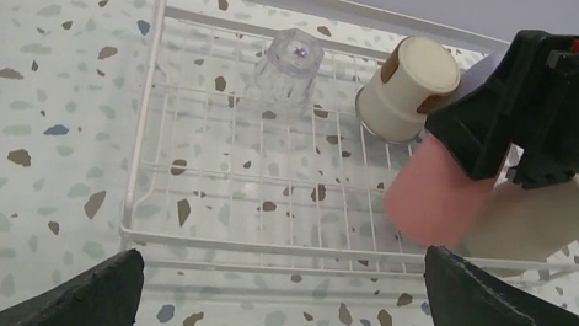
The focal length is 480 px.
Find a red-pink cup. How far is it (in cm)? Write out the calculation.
Position in the image: (433, 203)
Edge pixels: (401, 172), (472, 223)
Span in pixels = √((472 − 401)² + (223 − 172)²) = 87 px
True span ≈ 7.2 cm
Depth = focal length × true span / span in pixels = 480 × 7.2 / 87 = 39.7 cm
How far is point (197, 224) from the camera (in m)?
0.430
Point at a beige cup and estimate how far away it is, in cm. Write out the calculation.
Position in the image: (419, 74)
Edge pixels: (371, 132), (443, 47)
Span in pixels = √((443 − 371)² + (132 − 47)²) = 111 px
True span ≈ 10.4 cm
Depth = focal length × true span / span in pixels = 480 × 10.4 / 111 = 45.0 cm
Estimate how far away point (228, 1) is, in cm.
57.3
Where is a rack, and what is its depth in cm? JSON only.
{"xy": [242, 186], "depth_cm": 46.3}
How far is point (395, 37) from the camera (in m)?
0.646
